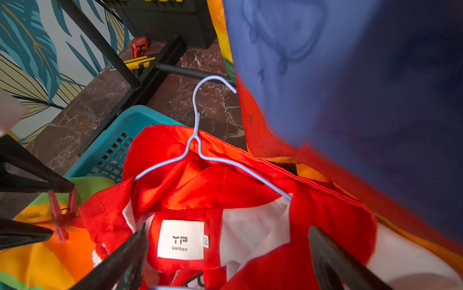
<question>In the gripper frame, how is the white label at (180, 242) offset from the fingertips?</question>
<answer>left by 45mm, then down by 58mm, then forward by 35mm</answer>
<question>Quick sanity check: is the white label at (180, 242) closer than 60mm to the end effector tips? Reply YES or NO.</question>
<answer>NO</answer>
